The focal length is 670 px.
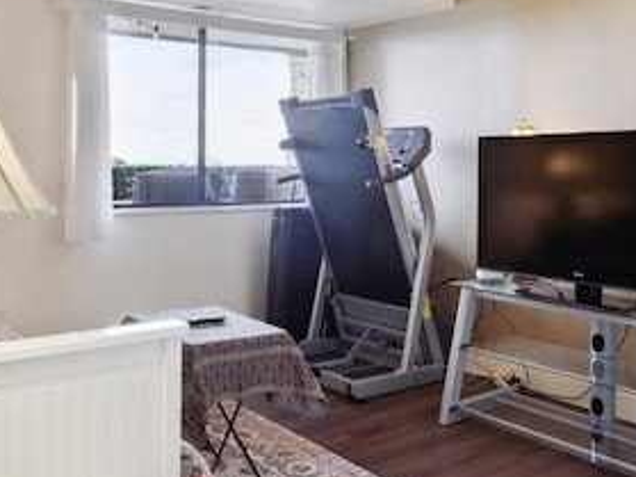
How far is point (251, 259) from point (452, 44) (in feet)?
6.36

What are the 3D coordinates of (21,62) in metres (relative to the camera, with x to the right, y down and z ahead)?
(-1.73, -1.02, 3.65)

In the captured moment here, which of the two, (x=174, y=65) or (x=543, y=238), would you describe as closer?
(x=543, y=238)

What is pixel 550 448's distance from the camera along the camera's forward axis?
3.29 m

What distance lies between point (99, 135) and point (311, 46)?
1.81 metres

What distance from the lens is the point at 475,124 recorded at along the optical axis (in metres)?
4.22

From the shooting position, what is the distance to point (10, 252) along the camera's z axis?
3.66 meters

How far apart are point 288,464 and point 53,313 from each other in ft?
5.69

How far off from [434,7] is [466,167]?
1033 mm

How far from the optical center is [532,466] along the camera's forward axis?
3103 mm

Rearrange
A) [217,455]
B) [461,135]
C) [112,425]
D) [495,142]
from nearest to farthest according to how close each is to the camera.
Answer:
[112,425] < [217,455] < [495,142] < [461,135]

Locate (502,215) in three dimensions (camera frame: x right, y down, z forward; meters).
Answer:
(0.90, -0.13, 3.46)

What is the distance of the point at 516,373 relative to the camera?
403cm

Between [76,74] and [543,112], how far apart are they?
268 cm

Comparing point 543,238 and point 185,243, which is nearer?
point 543,238

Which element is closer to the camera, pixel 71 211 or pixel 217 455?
pixel 217 455

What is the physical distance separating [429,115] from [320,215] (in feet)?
3.39

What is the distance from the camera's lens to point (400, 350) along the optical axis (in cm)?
436

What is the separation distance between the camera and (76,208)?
149 inches

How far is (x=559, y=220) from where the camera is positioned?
3.24 meters

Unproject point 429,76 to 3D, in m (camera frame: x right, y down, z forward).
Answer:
(0.72, -1.09, 4.46)

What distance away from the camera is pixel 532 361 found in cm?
358

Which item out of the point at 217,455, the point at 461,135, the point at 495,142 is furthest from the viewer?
the point at 461,135
